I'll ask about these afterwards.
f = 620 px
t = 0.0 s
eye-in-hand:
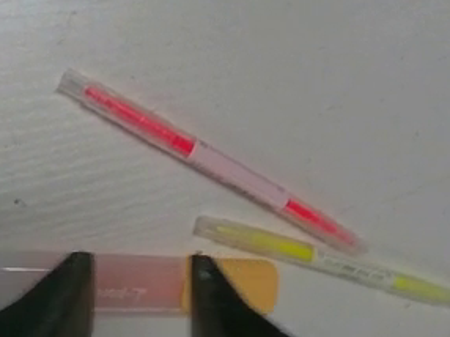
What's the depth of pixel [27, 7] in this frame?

about 0.206m

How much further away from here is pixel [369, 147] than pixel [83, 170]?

about 0.060m

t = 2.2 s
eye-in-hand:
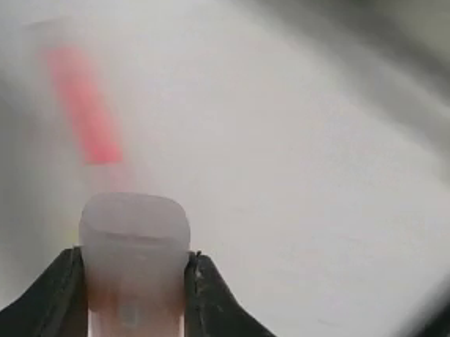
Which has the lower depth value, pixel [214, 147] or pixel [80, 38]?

pixel [80, 38]

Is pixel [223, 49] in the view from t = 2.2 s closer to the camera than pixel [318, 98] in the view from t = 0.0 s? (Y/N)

Y

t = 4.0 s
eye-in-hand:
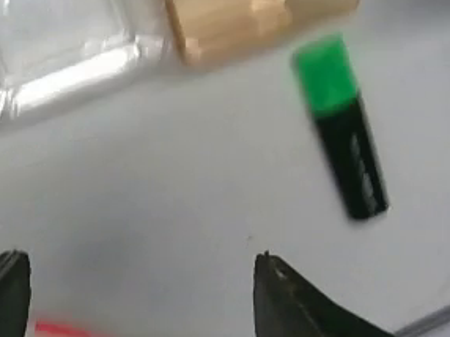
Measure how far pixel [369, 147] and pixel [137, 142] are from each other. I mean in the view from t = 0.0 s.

about 0.109m

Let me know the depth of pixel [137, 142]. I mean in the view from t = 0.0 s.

about 0.231m

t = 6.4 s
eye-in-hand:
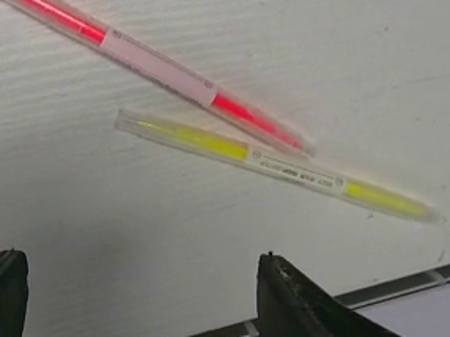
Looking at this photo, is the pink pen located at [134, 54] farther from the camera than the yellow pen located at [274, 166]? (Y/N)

N

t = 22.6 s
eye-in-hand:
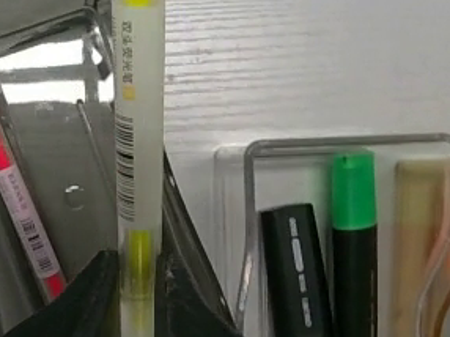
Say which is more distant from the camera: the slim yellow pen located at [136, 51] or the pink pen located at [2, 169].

the pink pen

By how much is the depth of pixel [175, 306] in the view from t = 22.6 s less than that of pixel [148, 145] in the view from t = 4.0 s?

0.217m

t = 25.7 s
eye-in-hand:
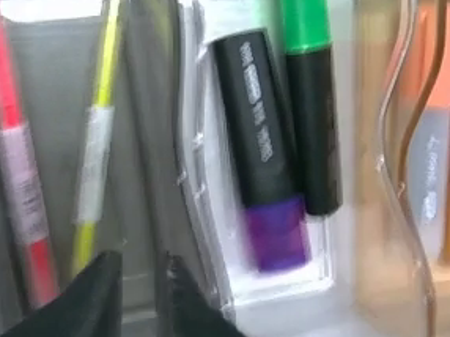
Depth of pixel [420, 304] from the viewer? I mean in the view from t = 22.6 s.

about 0.304m

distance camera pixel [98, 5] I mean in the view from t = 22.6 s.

about 0.263m

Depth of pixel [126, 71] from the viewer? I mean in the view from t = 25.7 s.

about 0.257m

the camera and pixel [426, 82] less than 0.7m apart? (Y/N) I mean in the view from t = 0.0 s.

Y

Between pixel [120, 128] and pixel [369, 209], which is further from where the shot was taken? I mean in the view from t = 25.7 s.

pixel [369, 209]

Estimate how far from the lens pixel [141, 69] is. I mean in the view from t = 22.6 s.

about 0.118m

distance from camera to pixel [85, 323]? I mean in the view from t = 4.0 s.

about 0.332m

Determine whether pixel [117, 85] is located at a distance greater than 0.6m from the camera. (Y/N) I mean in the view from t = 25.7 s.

N

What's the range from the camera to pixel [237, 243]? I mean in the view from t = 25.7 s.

about 0.283m

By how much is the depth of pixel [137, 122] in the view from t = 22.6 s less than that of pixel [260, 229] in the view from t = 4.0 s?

0.229m

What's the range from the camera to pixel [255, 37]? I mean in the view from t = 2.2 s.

about 0.214m

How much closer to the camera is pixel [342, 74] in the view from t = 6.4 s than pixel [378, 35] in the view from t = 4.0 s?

0.081m

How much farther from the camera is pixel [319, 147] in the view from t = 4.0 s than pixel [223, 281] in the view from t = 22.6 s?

0.069m

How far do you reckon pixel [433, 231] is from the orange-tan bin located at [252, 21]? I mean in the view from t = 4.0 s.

about 0.172m

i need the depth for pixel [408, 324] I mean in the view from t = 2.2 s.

about 0.338m

